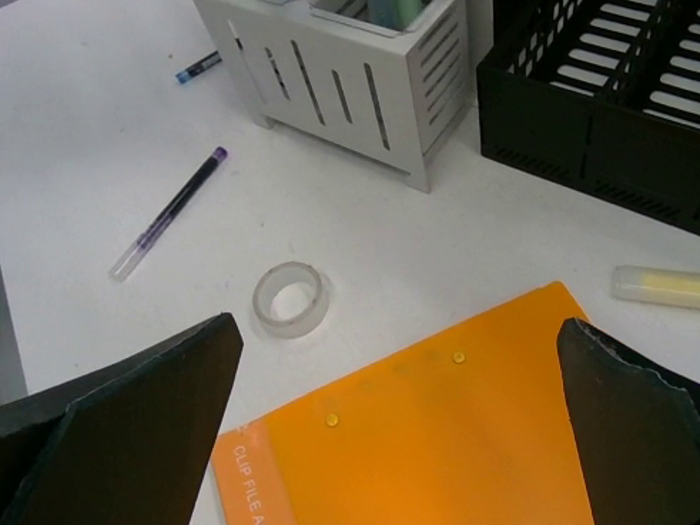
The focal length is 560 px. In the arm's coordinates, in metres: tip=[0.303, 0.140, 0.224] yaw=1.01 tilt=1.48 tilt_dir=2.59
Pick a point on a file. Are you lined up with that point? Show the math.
File: at (434, 490)
Spot straight below the gripper: (446, 495)
Offset right in the picture ≈ -0.007 m
Offset up in the picture ≈ 0.003 m
Picture right, in the arm's axes = (cos(yaw), sin(yaw)) = (cos(1.01), sin(1.01)) = (0.532, 0.847)
Picture up, in the arm's axes = (-sin(yaw), cos(yaw)) = (-0.847, 0.532)
Move = offset right · picture right + offset up · picture up = -0.007 · (0.532, 0.847) + 0.003 · (-0.847, 0.532) = (-0.006, -0.004) m
Target = tip + move = (0.303, 0.140) + (-0.006, -0.004) = (0.297, 0.136) m
Length of the move = √((-0.006)² + (-0.004)²) = 0.007 m
Lined up (within 0.02 m)? 0.007 < 0.02, so yes
